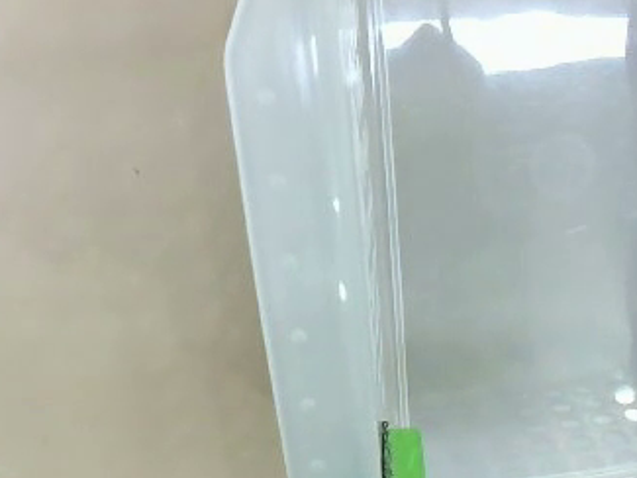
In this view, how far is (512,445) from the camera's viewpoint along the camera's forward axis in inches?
7.52

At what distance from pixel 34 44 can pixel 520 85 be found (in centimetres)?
11.2

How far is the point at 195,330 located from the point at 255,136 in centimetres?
10.8

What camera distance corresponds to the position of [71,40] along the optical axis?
0.491ft

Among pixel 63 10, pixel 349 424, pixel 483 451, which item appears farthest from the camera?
pixel 483 451

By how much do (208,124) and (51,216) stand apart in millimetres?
44

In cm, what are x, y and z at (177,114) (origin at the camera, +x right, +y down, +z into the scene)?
(-3.2, -2.8, 15.7)

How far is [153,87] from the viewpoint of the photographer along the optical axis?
0.508 ft

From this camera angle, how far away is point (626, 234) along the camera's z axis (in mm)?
172

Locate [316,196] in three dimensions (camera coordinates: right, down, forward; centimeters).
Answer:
(0.0, -0.5, 7.8)

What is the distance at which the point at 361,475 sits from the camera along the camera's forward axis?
0.089m

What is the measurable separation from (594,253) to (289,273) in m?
0.119

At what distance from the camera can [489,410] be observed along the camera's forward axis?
187mm

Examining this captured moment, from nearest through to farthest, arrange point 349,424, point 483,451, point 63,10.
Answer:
point 349,424
point 63,10
point 483,451

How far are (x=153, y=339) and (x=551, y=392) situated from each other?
108 millimetres

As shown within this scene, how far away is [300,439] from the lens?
8.6 cm

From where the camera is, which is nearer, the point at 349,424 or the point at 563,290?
the point at 349,424

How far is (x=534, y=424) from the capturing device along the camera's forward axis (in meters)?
0.189

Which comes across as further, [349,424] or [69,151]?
[69,151]

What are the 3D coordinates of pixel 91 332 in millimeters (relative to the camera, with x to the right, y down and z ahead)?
(-57, 23, 172)

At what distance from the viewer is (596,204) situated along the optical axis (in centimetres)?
16.9

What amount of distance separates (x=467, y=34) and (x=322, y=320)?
0.097 m

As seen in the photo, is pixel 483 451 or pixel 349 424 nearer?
pixel 349 424
